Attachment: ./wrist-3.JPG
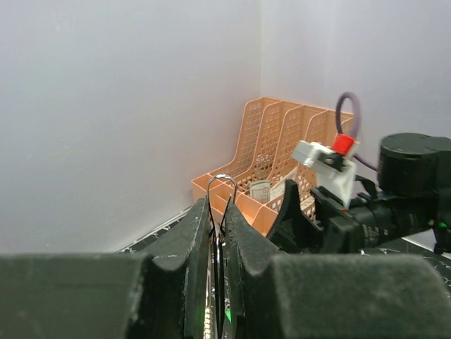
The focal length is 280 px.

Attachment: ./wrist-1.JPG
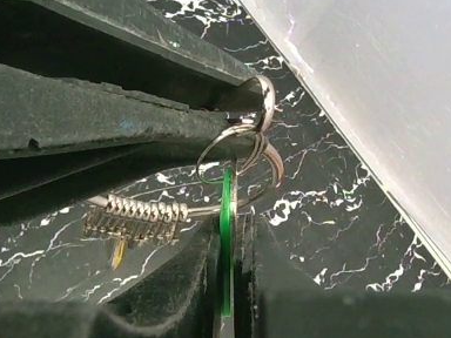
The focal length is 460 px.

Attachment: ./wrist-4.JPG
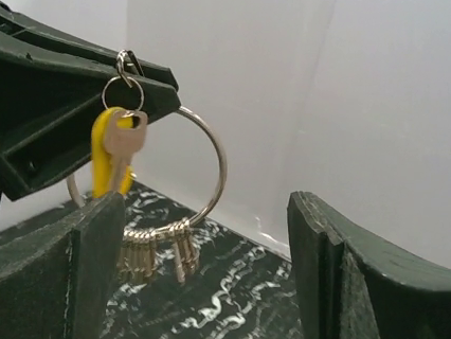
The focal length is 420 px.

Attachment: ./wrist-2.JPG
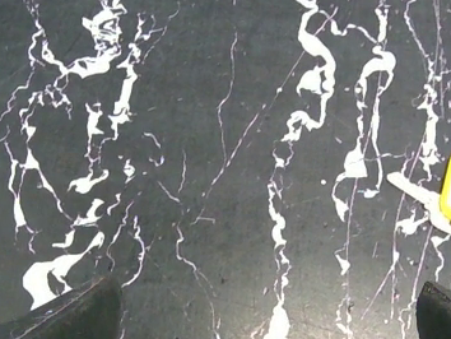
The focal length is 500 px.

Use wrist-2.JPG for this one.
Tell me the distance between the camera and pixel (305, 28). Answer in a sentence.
Pixel (305, 28) has a depth from the camera of 33.6 cm.
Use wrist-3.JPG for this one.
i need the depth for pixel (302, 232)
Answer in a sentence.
In camera coordinates, pixel (302, 232) has a depth of 36.8 cm.
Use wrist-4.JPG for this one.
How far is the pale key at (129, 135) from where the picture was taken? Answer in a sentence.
The photo places the pale key at (129, 135) at a depth of 18.9 cm.
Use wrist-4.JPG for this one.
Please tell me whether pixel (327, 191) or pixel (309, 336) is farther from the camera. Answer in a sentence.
Ranking pixel (327, 191) and pixel (309, 336) by depth, the farther comes out as pixel (327, 191).
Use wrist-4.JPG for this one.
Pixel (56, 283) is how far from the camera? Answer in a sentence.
The photo places pixel (56, 283) at a depth of 8.6 cm.
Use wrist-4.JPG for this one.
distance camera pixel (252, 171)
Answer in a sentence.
Seen from the camera, pixel (252, 171) lies at a depth of 80.8 cm.
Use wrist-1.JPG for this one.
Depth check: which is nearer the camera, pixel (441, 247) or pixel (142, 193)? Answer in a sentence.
For pixel (441, 247) versus pixel (142, 193), closer to the camera is pixel (142, 193).
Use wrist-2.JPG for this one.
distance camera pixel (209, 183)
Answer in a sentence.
From the look of it, pixel (209, 183) is 29.4 cm from the camera.
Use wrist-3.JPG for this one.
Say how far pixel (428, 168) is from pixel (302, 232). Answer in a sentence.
Between pixel (428, 168) and pixel (302, 232), the distance is 16.1 cm.
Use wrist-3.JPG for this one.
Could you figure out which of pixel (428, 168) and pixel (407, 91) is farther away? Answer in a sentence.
Out of pixel (428, 168) and pixel (407, 91), the one further from the camera is pixel (407, 91).
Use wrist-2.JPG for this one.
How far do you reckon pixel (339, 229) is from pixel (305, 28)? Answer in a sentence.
The real-world distance between pixel (339, 229) and pixel (305, 28) is approximately 13.8 cm.
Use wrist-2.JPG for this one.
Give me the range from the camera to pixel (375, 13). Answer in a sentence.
Pixel (375, 13) sits 34.1 cm from the camera.
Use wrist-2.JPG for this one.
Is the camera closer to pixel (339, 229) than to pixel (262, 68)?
yes
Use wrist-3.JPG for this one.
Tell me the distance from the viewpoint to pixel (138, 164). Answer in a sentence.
The estimated depth of pixel (138, 164) from the camera is 72.7 cm.
